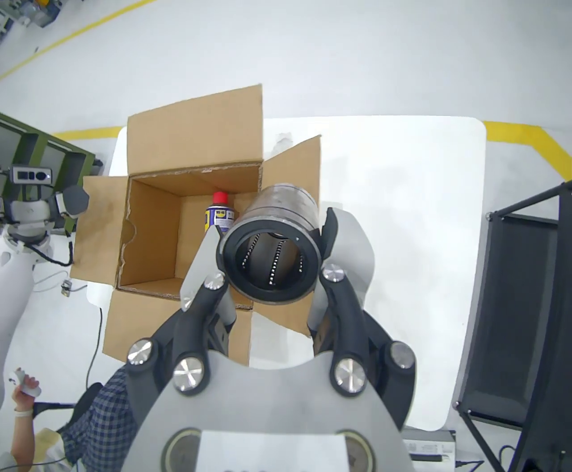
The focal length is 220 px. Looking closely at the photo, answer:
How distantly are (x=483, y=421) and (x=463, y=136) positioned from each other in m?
1.082

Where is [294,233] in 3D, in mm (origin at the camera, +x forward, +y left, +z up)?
(95, -8, -3)

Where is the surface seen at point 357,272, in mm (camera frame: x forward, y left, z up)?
(91, -35, -20)

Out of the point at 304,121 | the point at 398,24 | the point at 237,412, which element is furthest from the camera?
the point at 398,24

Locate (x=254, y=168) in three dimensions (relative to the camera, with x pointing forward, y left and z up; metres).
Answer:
(0.364, 0.039, 0.098)

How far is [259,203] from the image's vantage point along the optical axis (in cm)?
11.6

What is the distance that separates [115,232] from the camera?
423mm

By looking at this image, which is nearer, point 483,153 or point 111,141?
point 483,153

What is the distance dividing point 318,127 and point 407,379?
50.8 cm

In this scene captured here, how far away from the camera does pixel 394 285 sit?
401mm

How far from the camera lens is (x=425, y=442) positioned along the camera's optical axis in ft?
2.425

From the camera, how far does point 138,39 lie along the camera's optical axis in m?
1.758

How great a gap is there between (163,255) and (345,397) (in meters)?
0.548

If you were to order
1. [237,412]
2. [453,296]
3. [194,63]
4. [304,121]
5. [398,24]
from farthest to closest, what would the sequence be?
1. [194,63]
2. [398,24]
3. [304,121]
4. [453,296]
5. [237,412]

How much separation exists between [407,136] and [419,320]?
0.364m

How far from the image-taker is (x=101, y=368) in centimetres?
134.4

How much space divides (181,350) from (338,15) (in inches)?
77.08

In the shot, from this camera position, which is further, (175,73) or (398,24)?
(175,73)

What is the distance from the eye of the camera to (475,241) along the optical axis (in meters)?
0.363

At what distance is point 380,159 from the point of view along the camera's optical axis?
433 millimetres

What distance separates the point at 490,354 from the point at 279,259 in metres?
1.202

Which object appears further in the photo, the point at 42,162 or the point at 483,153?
the point at 42,162

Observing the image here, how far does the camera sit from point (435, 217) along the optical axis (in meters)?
0.389
